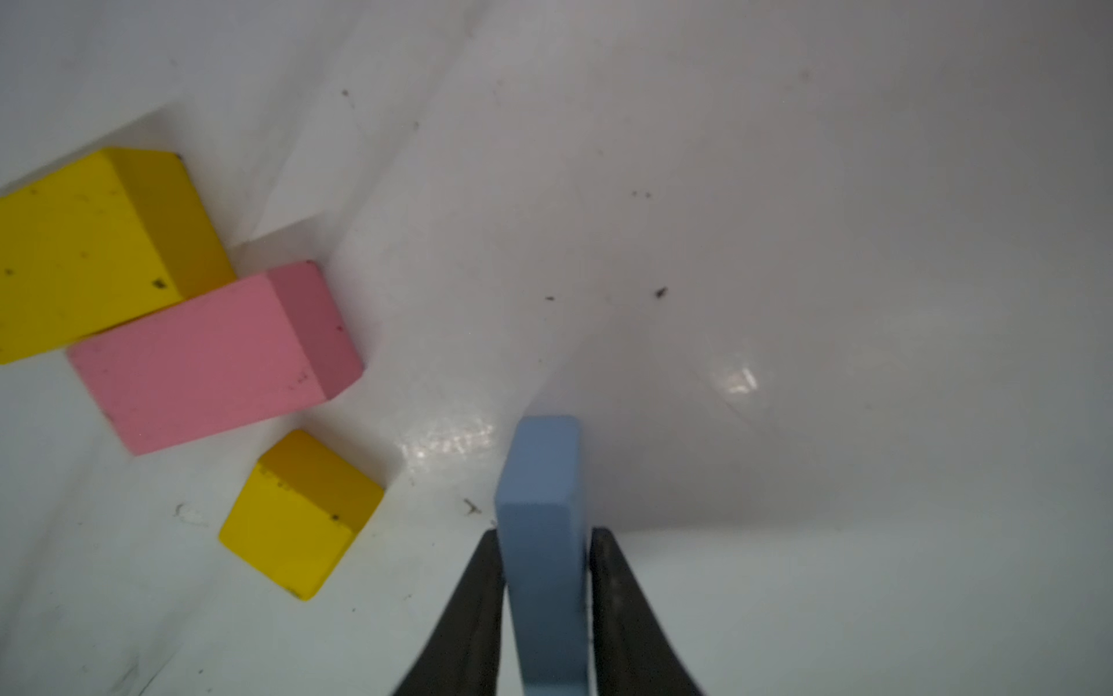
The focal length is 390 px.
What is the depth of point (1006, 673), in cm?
10.5
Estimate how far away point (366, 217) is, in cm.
8.8
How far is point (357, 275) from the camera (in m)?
0.092
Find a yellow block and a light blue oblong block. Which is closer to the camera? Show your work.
Yellow block: at (307, 501), depth ≈ 9.5 cm
Light blue oblong block: at (539, 496), depth ≈ 7.2 cm
Depths: 7.2 < 9.5
Closer: light blue oblong block
